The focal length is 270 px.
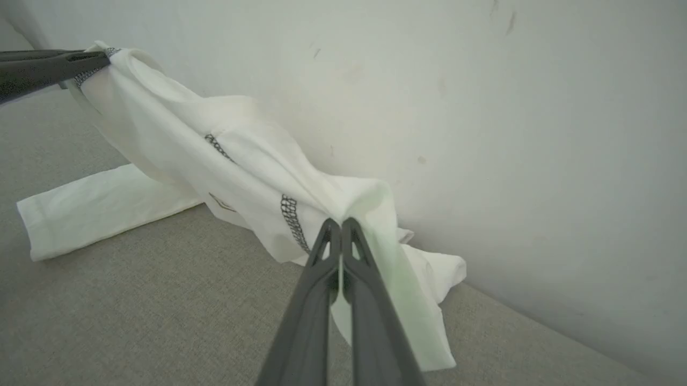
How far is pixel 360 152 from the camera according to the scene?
1.135 ft

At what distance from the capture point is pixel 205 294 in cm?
23.2

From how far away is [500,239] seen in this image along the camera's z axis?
1.087 feet

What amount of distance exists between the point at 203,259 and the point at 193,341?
0.243 ft

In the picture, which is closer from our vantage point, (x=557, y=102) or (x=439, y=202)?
(x=557, y=102)

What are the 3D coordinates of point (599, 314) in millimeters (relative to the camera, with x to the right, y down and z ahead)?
(345, 163, 336)

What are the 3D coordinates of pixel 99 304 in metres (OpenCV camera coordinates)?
(-0.202, 0.094, 0.213)

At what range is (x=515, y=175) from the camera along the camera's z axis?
26.9 centimetres

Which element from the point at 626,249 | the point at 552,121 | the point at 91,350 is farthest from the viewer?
the point at 626,249

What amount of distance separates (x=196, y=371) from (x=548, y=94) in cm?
35.6

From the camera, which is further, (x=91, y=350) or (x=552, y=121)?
(x=552, y=121)

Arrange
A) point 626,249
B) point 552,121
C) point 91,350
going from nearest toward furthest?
point 91,350
point 552,121
point 626,249

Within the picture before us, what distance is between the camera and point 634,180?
221 millimetres

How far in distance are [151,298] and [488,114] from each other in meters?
0.345

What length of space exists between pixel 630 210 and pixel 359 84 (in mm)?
297

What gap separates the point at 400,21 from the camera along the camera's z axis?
0.248m

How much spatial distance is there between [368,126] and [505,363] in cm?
27.4

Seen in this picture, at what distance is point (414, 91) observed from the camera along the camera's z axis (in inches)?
10.78

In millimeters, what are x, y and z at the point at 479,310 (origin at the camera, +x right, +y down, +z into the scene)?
(141, 121, 267)

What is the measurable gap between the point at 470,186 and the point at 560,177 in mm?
83

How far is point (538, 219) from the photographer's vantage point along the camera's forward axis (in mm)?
290

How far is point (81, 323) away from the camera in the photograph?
7.93 inches
